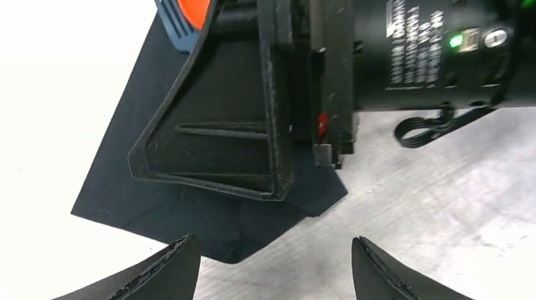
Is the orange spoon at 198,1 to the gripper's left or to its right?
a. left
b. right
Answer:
a
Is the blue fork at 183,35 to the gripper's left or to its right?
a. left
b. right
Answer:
a
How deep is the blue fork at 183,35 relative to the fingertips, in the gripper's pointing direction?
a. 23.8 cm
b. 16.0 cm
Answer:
b
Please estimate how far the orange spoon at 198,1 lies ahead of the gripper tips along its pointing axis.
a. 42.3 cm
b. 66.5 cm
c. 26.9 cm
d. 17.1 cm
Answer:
d
